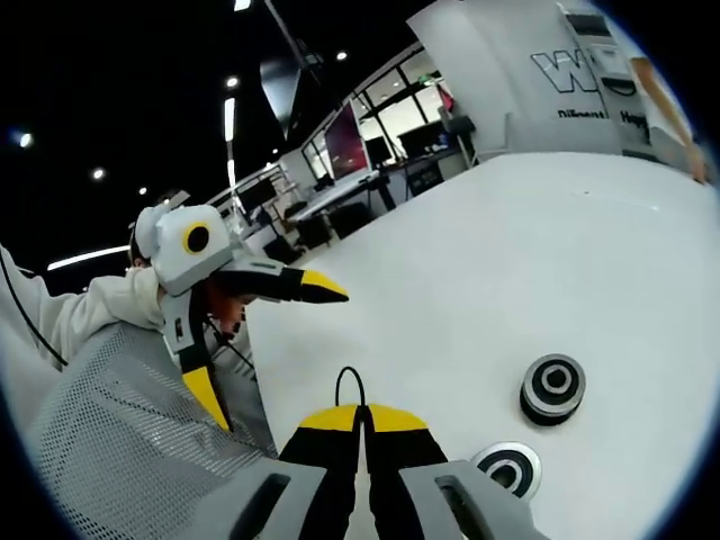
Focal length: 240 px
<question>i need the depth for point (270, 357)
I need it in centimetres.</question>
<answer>27.9</answer>
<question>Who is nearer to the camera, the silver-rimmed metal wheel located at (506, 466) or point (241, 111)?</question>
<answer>silver-rimmed metal wheel located at (506, 466)</answer>
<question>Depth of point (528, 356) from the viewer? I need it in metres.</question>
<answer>0.136</answer>
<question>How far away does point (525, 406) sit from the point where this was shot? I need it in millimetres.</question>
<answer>101</answer>
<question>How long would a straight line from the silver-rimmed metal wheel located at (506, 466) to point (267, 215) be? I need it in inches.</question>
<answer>148.6</answer>
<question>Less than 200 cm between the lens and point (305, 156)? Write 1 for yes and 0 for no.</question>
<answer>0</answer>
